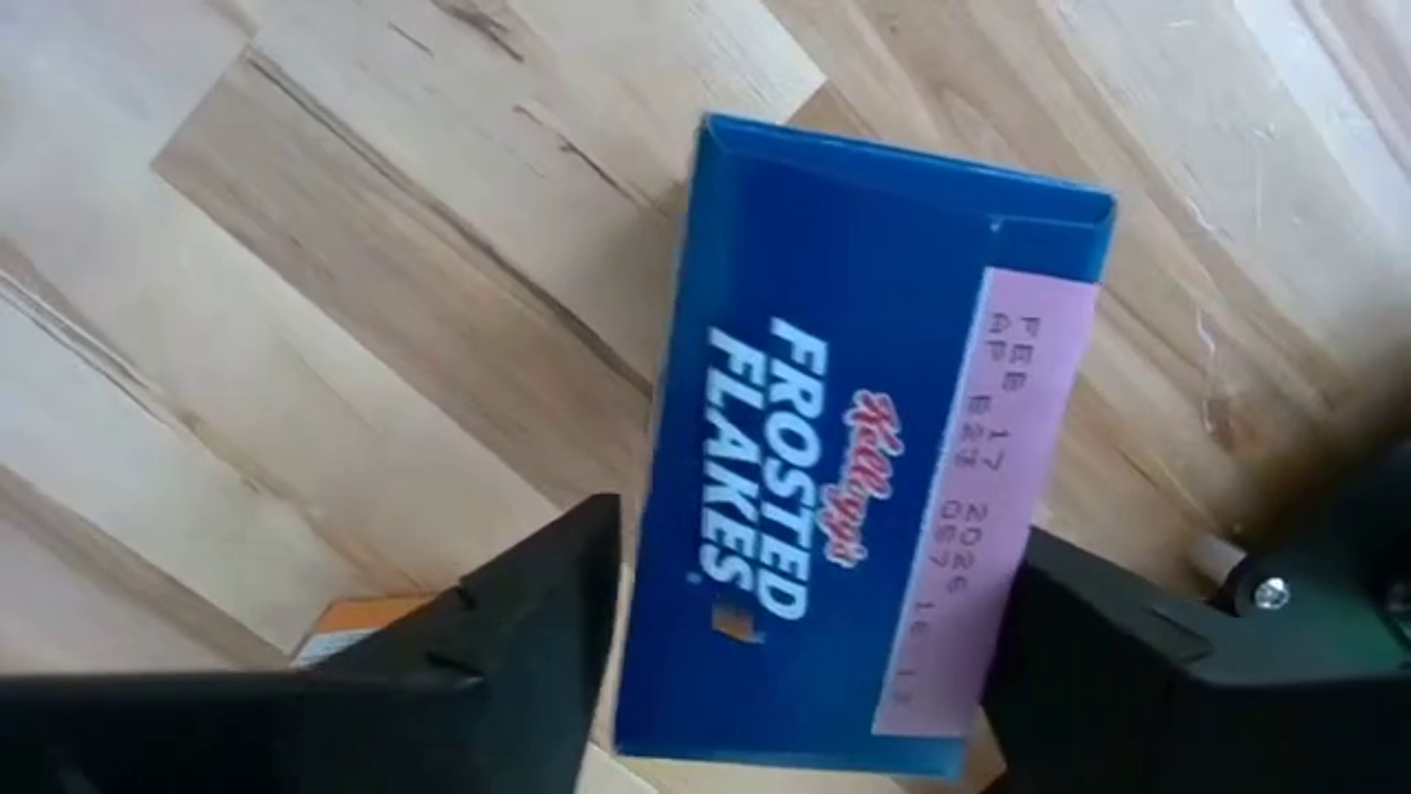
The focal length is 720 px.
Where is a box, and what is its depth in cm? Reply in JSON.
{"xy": [889, 279], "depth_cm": 7.0}
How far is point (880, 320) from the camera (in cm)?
7.1
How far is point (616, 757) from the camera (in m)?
0.23
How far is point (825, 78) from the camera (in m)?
0.18
